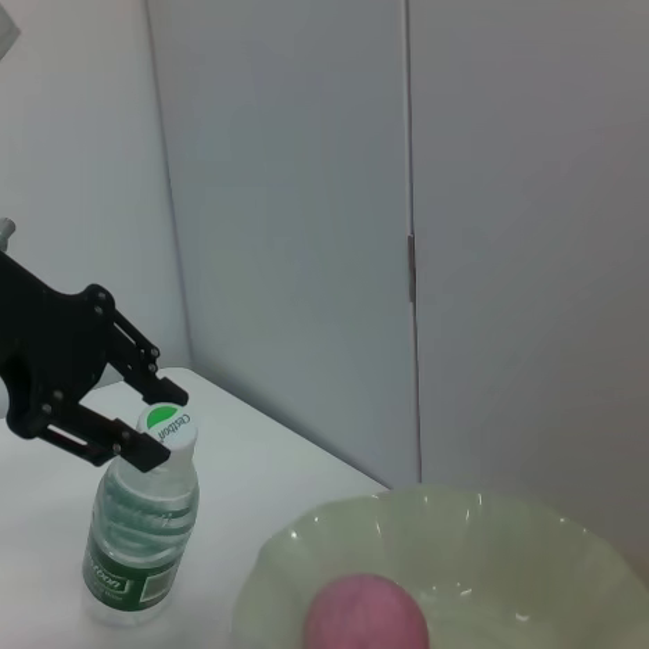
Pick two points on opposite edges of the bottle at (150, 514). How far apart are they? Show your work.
Physical size ≈ 5.9 cm
Edge pixels: (94, 498), (193, 527)
Size in pixels = √((193 - 94)² + (527 - 498)²) = 103 px
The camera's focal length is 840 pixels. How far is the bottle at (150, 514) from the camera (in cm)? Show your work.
Distance from the camera = focal length · physical size / size in pixels = 840 · 5.9 / 103 = 48.1 cm
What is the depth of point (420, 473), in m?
0.614
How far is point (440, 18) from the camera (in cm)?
49.1
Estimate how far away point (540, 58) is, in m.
0.437
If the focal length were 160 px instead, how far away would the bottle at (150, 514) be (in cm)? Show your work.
Distance from the camera = focal length · physical size / size in pixels = 160 · 5.9 / 103 = 9.2 cm
